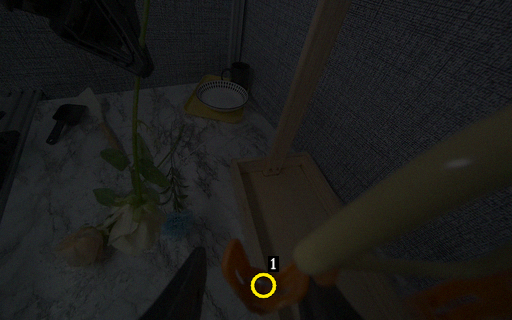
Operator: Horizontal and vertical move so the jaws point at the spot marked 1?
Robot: Right 0.6 cm, down 0.1 cm.
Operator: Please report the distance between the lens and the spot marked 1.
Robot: 8.5 cm.
